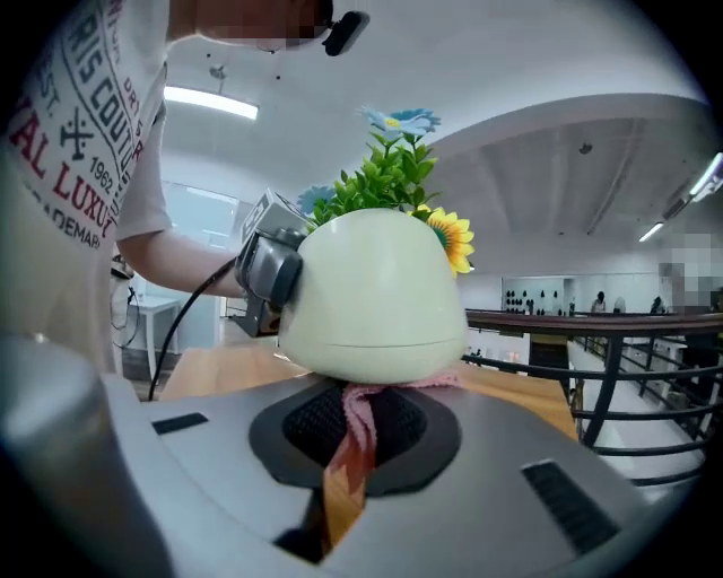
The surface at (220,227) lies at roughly 80.2in from the camera.
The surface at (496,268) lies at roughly 193.6in from the camera.
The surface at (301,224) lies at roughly 6.7in from the camera.
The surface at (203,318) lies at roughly 74.1in from the camera.
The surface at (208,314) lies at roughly 76.1in from the camera.
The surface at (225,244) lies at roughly 82.7in from the camera.
